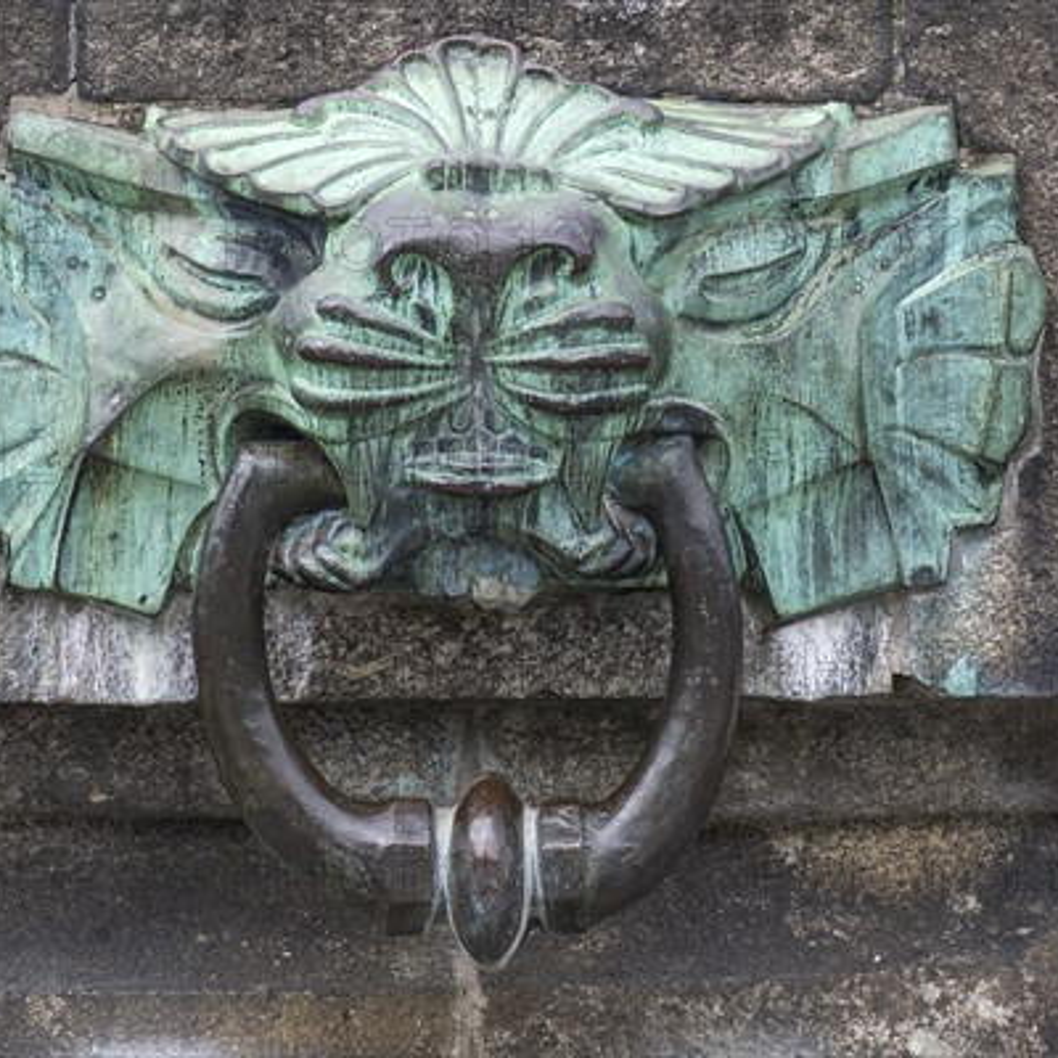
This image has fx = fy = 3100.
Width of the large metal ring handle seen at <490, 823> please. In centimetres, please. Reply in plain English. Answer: The physical width of the large metal ring handle seen at <490, 823> comes out to 28.0 centimetres.
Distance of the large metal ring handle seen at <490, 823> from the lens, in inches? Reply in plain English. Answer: The range from the camera to the large metal ring handle seen at <490, 823> is 63.4 inches.
